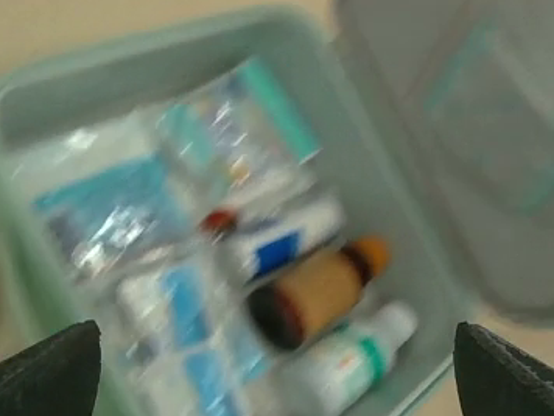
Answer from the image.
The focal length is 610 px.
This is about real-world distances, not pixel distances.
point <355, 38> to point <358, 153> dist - 7.5cm.
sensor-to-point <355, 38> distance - 40.0cm.
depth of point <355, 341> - 38.3cm.
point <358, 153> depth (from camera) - 40.6cm.
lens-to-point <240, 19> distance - 37.3cm.
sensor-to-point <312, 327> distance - 37.3cm.
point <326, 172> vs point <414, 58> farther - Point <326, 172>.
